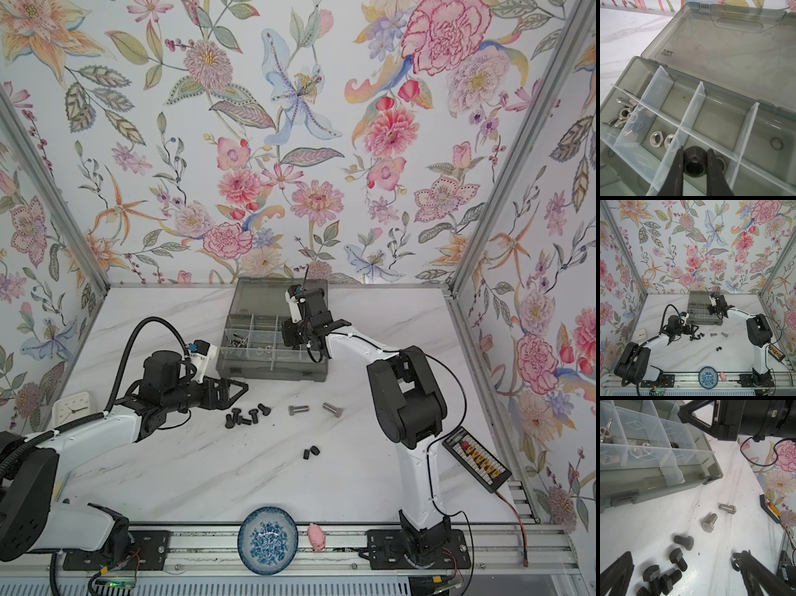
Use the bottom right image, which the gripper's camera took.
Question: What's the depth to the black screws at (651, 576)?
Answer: 0.145m

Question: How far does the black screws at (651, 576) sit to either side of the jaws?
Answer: 0.046m to the left

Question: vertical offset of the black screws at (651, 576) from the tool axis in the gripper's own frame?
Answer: 0.067m down

